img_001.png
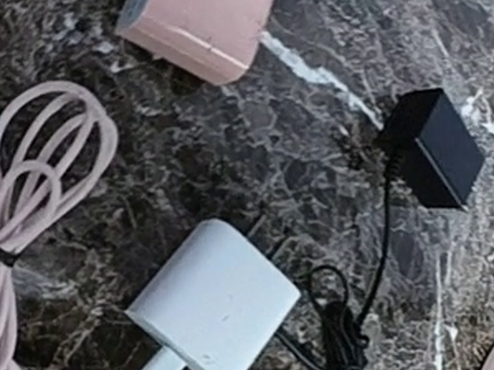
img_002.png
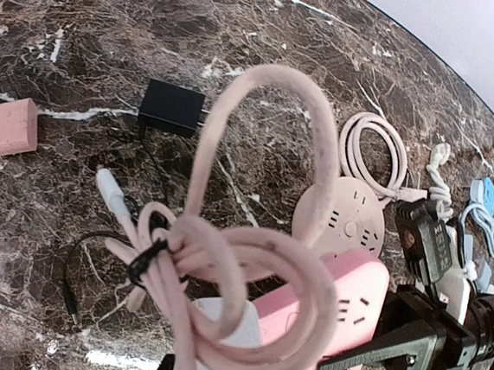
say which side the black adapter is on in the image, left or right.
Left

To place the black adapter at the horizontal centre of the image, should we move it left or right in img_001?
Left

